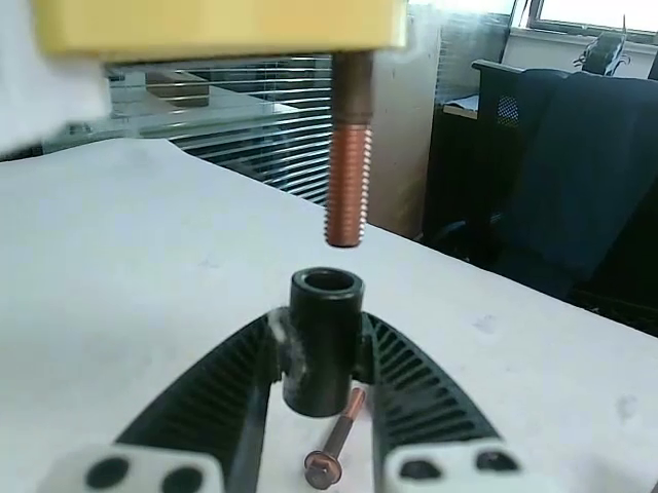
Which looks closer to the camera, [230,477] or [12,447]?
[230,477]

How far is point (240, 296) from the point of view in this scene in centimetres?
39.2

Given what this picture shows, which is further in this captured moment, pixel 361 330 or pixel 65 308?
pixel 65 308

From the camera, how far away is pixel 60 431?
258mm

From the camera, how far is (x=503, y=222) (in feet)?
2.20

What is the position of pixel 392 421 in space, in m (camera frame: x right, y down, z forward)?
(0.011, 0.034, 0.091)

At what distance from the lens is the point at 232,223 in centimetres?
51.0

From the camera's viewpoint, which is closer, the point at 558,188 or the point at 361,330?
the point at 361,330

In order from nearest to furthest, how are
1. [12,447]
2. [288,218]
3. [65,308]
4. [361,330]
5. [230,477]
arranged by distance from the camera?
[230,477]
[361,330]
[12,447]
[65,308]
[288,218]

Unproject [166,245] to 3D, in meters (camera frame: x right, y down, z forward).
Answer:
(-0.165, -0.001, 0.446)

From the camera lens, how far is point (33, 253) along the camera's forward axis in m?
0.41

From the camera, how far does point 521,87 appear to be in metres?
0.60

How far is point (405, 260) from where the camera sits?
1.550ft

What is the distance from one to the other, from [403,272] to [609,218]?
30.8 cm

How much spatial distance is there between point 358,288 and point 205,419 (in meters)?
0.05

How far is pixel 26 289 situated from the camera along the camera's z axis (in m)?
0.37

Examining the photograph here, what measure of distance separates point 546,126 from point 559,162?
48mm

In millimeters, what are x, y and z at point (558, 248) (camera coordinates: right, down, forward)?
(295, 2, 622)

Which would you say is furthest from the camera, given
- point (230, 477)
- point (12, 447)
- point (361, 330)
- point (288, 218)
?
point (288, 218)

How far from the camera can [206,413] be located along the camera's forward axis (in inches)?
3.60

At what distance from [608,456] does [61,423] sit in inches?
12.77

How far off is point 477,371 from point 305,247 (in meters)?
0.21

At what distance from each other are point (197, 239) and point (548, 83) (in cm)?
45.4
